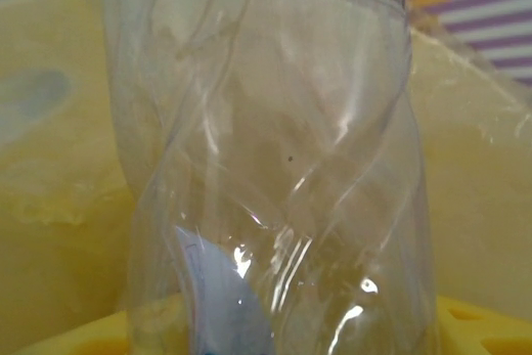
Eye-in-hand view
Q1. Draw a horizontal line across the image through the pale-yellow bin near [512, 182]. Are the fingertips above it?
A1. no

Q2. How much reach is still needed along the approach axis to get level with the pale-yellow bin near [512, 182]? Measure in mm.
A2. 73

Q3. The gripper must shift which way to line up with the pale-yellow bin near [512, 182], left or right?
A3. right

